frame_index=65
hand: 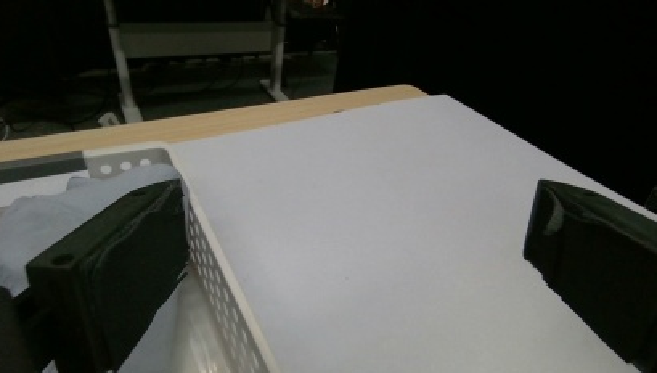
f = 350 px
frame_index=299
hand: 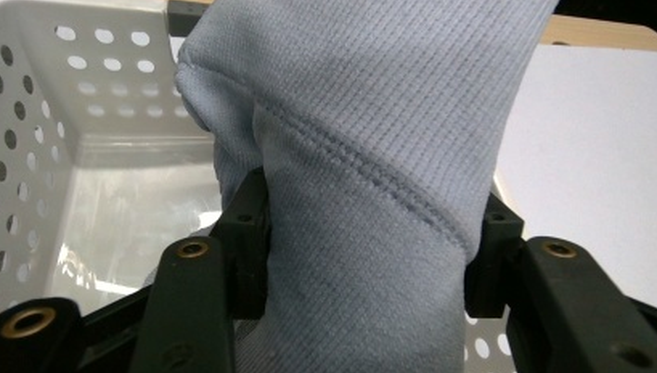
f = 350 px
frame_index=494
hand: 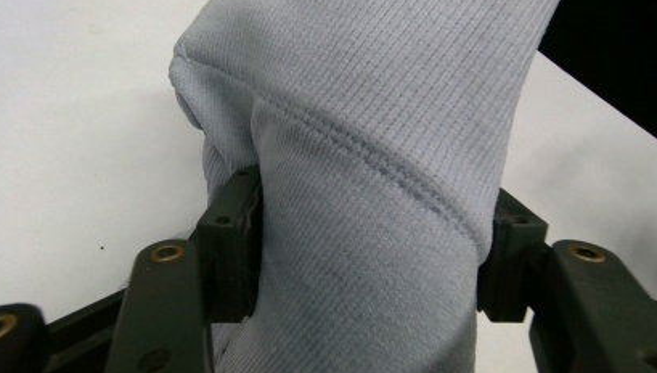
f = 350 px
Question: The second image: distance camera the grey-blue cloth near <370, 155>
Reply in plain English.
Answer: That's 6.8 centimetres.

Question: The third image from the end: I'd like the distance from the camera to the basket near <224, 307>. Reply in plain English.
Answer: About 23.1 centimetres.

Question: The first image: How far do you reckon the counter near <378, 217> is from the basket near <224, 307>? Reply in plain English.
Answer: It's about 21.6 centimetres.

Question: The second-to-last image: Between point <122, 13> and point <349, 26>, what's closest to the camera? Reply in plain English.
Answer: Point <349, 26> is nearer.

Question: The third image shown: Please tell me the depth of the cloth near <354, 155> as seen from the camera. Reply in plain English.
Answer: 6.9 centimetres.

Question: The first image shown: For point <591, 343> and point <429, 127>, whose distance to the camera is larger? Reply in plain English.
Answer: Point <429, 127> is further away.

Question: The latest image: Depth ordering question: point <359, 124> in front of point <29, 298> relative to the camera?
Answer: yes

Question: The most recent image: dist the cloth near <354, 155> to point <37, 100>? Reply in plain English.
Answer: I get 16.2 centimetres.

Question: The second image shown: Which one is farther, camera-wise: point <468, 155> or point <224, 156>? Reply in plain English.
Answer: Point <224, 156>, I'd say.

